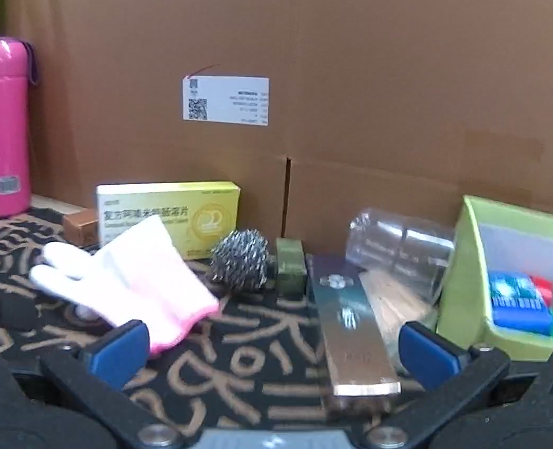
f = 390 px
What's the camera depth reading for the spot at <77, 142>? Answer: 38.2 centimetres
What depth does the camera see the spot at <401, 75> at? Answer: 26.7 centimetres
How far off is the spot at <48, 135> from whoever took this picture? Answer: 39.3 centimetres
What's the range from the camera to the spot at <411, 21>? Answer: 24.9 centimetres
How far away from the viewer does the spot at <468, 169> sit? Answer: 27.8 centimetres
Give me the direct distance from the spot at <468, 169> to the spot at <411, 21>. Answer: 12.1 centimetres
Of the spot at <319, 355> and the spot at <76, 75>, which lies nearer to the camera? Answer: the spot at <319, 355>
